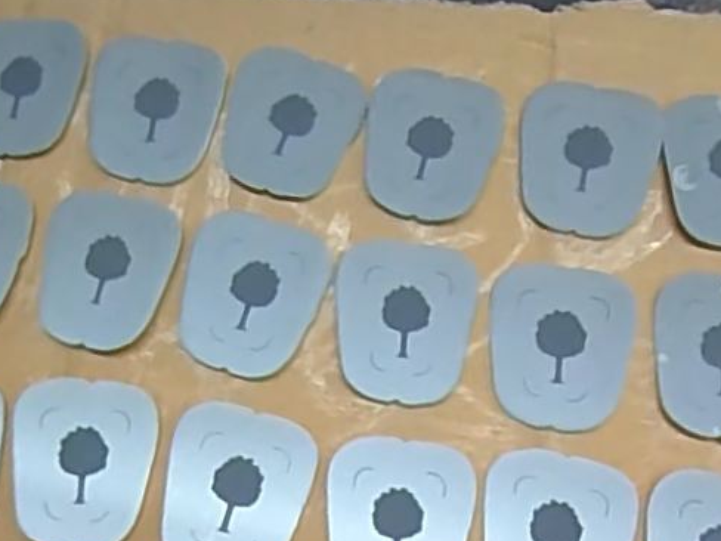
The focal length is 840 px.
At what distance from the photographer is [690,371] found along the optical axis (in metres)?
0.203

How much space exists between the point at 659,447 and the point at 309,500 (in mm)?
83

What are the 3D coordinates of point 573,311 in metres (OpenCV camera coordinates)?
(0.052, 0.010, 0.206)

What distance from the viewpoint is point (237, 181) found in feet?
0.684

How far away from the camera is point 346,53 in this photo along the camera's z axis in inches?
8.64

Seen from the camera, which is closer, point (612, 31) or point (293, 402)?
point (293, 402)

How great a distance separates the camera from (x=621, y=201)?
212mm

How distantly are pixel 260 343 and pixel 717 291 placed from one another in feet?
0.363

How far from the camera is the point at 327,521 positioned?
19.4 centimetres

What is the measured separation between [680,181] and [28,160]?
0.163 meters

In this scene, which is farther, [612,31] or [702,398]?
[612,31]

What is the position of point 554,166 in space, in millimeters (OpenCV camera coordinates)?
(49, -26, 214)

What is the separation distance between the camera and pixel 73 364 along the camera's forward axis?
0.198 metres

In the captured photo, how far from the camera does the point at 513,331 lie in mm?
206

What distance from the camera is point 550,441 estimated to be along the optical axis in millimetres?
203

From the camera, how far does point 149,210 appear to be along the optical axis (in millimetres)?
207

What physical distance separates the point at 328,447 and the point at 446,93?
93 mm

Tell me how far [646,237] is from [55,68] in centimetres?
15.7

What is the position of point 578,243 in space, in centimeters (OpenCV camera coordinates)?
(5.4, -0.7, 21.1)

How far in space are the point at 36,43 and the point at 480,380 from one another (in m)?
0.144

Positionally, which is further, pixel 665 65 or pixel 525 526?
pixel 665 65
